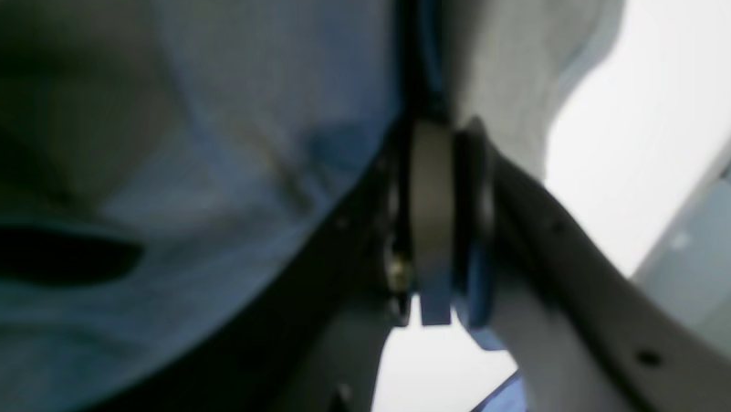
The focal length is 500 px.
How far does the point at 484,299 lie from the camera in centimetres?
9.5

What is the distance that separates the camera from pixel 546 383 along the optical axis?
0.074m

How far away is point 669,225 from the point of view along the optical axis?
1.759ft

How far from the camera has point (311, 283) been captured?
0.240 feet

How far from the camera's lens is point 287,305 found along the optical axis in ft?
0.229

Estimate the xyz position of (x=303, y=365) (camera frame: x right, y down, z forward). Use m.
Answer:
(-0.007, 0.019, 0.061)

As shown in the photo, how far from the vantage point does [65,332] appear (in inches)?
4.41

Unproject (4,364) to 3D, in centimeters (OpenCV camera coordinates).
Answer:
(-6.9, 3.0, 10.8)

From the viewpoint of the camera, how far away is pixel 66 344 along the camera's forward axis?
0.374 ft

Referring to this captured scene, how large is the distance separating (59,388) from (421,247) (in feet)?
0.284

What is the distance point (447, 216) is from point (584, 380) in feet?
0.133

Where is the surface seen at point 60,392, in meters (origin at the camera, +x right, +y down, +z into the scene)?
(-0.065, 0.040, 0.121)

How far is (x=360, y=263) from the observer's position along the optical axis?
0.077 metres

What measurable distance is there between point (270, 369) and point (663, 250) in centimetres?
71.2

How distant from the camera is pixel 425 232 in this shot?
9.3 centimetres

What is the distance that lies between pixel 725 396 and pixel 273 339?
5.1 cm
